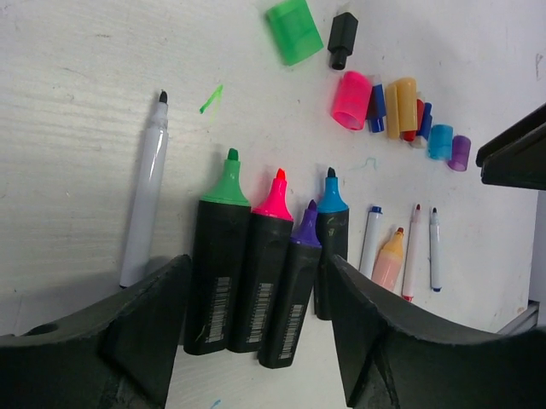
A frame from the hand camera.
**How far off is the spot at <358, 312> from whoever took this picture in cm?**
Estimated at 9.9 cm.

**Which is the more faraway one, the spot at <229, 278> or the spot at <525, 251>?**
I'd go with the spot at <525, 251>.

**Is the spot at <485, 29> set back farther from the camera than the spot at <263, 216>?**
yes

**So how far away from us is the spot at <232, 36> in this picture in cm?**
Roughly 16.6 cm from the viewpoint.

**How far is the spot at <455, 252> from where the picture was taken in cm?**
About 37.5 cm.

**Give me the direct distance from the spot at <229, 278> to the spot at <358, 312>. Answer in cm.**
About 7.7 cm apart.

